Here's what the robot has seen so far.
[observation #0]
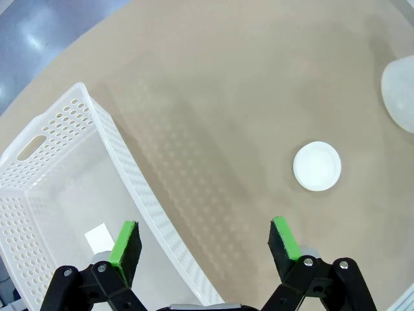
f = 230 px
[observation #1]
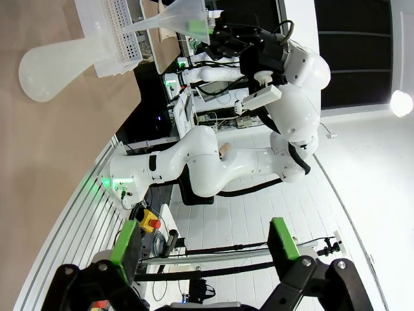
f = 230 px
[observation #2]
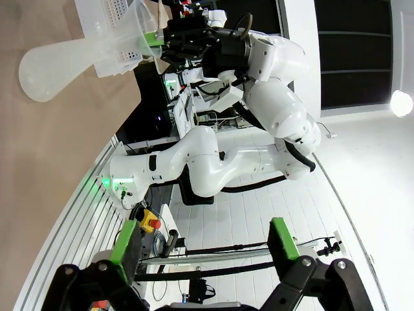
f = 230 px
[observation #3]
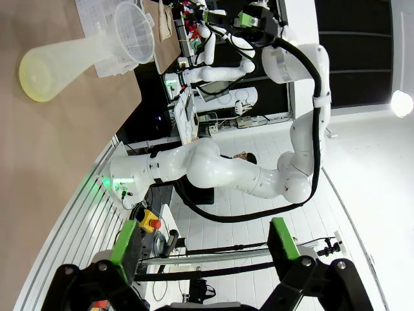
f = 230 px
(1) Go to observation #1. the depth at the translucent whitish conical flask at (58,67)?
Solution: Along the camera's viewing axis, the translucent whitish conical flask at (58,67) is 15.2 inches out.
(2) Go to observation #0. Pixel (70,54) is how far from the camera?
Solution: The camera depth at pixel (70,54) is 11.6 inches.
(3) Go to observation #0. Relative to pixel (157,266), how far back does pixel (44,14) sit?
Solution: Pixel (44,14) is more remote from the camera than pixel (157,266) by 44.4 inches.
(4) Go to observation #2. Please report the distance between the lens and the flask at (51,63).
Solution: The flask at (51,63) appears at a camera distance of 12.2 inches.
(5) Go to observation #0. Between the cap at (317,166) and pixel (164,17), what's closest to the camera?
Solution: Of the cap at (317,166) and pixel (164,17), the one in front from the camera's view is the cap at (317,166).
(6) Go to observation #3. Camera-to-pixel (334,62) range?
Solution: The camera is separated from pixel (334,62) by 158.8 inches.
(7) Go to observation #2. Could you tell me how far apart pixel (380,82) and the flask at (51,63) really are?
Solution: Between pixel (380,82) and the flask at (51,63), the distance is 234.1 inches.
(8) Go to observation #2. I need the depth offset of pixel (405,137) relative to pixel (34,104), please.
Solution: How much farther pixel (405,137) is than pixel (34,104) from the camera: 121.4 inches.
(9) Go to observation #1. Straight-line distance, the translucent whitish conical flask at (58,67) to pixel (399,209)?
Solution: Between the translucent whitish conical flask at (58,67) and pixel (399,209), the distance is 146.7 inches.
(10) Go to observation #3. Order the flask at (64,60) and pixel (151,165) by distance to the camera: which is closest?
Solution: Looking at the flask at (64,60) and pixel (151,165), the camera sits closer to the flask at (64,60).
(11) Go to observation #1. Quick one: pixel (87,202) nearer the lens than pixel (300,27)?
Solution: Yes
